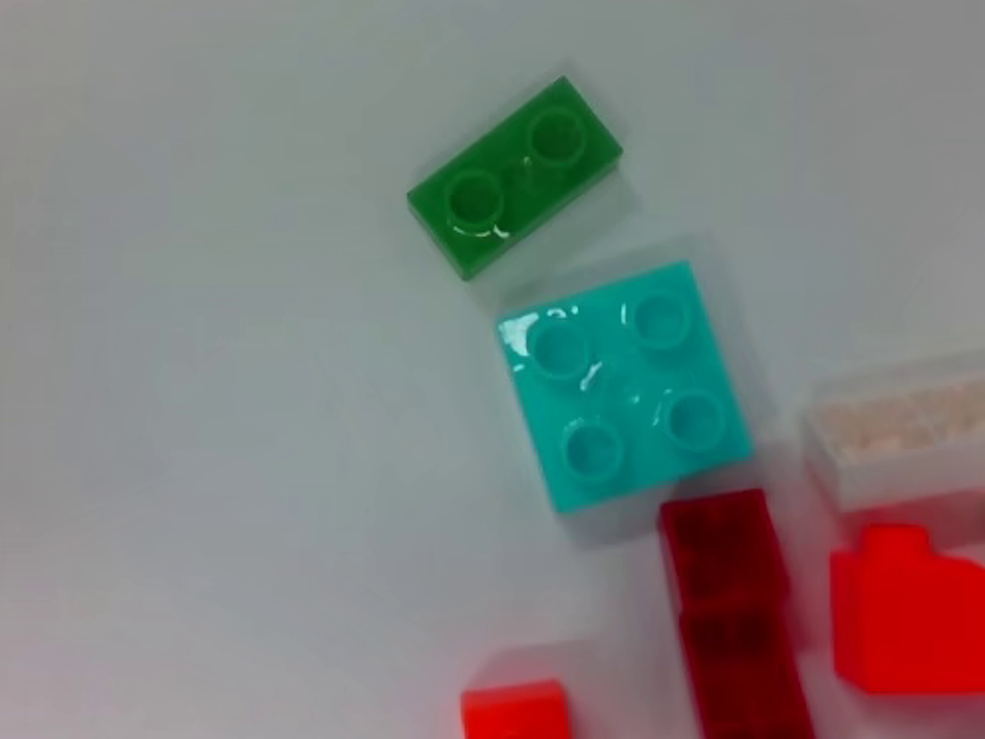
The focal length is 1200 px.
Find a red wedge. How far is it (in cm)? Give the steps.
Location: (942, 618)
Edges: (945, 555), (945, 694)
Size in the image = 694 − 555 = 139 px
Real size ≈ 2.0 cm
Depth = focal length × real size / size in the image = 1200 × 2.0 / 139 = 17.3 cm
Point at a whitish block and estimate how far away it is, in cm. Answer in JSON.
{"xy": [926, 432], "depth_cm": 17.8}
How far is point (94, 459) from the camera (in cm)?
19.2
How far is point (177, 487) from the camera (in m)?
0.19
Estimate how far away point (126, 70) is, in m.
0.20
